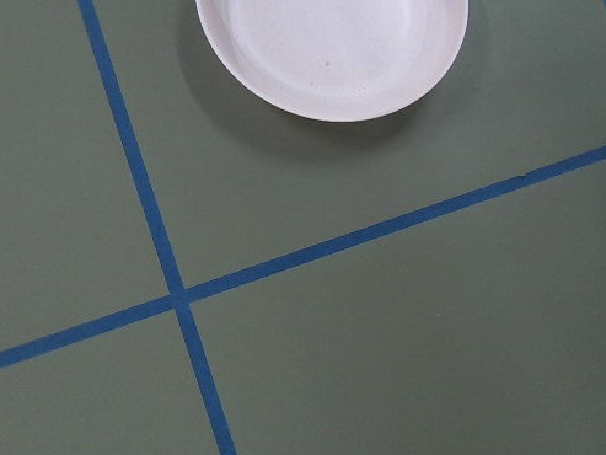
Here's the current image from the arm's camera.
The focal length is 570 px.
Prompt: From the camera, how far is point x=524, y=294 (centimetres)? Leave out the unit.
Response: 41.6

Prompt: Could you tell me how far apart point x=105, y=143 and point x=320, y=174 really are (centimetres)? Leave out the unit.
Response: 15.2

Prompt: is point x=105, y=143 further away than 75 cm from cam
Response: no

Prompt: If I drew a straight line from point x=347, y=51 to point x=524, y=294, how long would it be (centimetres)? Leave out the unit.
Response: 22.6

